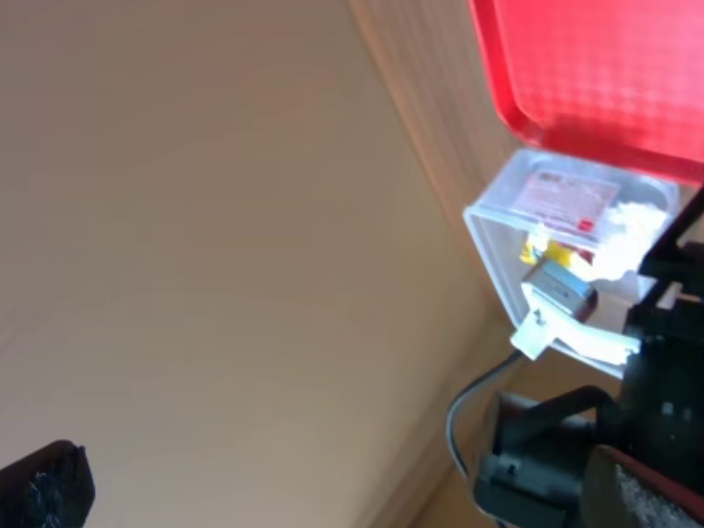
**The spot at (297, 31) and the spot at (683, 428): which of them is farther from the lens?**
The spot at (297, 31).

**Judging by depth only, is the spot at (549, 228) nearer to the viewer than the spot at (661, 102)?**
Nope.

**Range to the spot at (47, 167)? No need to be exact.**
Approx. 38 centimeters.

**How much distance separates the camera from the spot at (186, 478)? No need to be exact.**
Approx. 61 centimeters.

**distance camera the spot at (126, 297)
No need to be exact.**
Approx. 47 centimeters.

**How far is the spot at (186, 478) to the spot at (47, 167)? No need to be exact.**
Approx. 40 centimeters.

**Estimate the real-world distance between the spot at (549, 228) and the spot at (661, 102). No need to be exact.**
Approx. 13 centimeters.

